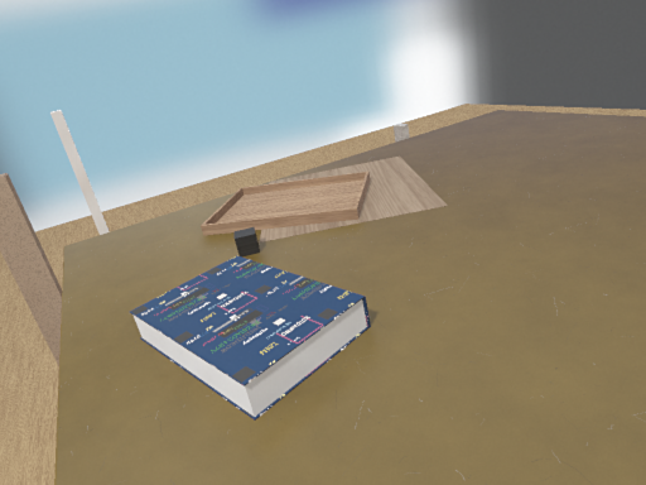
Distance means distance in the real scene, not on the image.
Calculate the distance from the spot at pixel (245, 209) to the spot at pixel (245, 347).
43.5 cm

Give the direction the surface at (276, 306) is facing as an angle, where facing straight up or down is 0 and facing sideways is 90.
0°

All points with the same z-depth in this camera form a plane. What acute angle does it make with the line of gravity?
23°

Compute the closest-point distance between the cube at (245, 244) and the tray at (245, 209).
5.4 cm

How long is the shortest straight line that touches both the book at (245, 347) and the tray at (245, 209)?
14.8 cm

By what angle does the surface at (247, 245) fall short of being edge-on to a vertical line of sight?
0°

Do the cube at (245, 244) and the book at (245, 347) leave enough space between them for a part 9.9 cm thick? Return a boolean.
False

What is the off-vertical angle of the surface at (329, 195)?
90°

